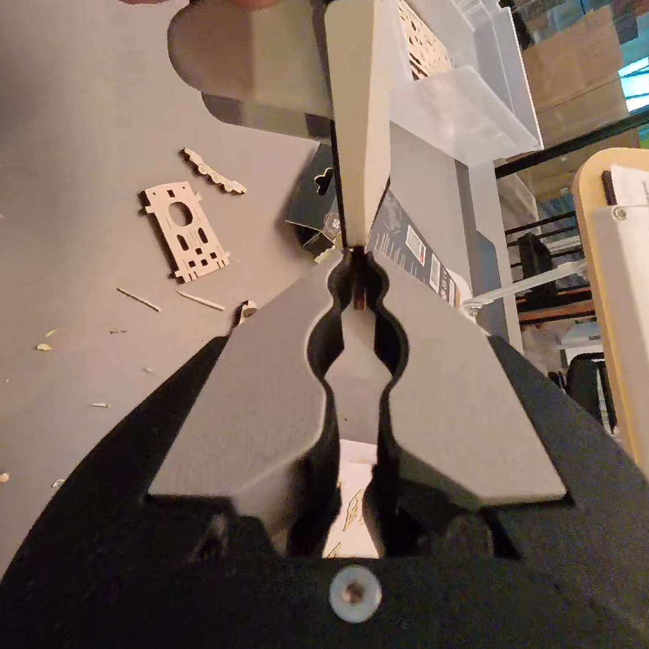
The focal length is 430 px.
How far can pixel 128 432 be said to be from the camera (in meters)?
0.077

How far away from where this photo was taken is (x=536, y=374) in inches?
3.26

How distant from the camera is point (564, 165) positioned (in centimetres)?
361.0

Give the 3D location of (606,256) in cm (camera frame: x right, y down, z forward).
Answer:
(21.8, -5.2, 30.9)

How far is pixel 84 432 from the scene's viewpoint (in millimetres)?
180

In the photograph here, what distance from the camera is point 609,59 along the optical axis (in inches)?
103.06

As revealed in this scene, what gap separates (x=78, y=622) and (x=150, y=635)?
1.0 centimetres

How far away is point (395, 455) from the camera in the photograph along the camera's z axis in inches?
2.80

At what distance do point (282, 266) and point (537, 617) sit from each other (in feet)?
0.805

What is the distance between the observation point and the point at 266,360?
90 mm

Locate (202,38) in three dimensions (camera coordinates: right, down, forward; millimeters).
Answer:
(-32, -78, 116)

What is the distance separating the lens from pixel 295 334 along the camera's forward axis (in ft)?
0.315

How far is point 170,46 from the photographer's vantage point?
11.8 centimetres

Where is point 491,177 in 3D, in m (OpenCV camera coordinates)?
(0.288, -0.251, 0.693)
